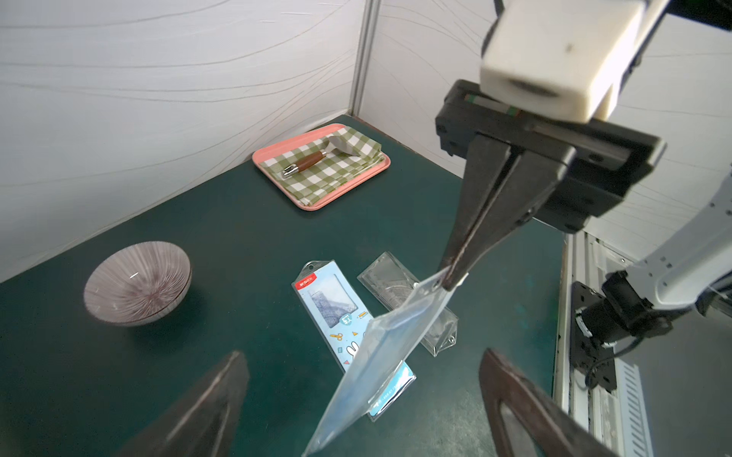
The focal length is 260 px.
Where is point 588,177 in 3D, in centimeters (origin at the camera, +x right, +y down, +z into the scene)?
(11.3, -2.0, 12.8)

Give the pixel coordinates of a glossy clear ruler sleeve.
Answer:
(388, 348)

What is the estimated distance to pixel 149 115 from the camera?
0.409 m

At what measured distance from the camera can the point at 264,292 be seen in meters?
0.414

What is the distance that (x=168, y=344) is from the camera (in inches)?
13.49

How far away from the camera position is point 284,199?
54.7cm

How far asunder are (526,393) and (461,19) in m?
0.759

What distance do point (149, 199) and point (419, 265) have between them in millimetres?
516

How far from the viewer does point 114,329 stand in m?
0.342

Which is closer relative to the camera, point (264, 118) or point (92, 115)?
point (92, 115)

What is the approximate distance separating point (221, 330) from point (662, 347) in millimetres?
805

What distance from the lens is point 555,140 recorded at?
0.126 m

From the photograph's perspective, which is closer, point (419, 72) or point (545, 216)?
point (545, 216)

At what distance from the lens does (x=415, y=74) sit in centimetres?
73.5

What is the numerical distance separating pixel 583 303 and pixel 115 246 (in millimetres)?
863

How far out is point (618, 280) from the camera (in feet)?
1.353

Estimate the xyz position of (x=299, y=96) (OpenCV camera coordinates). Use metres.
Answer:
(-0.162, -0.300, 0.665)

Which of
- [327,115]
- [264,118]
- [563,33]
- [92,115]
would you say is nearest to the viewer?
[563,33]
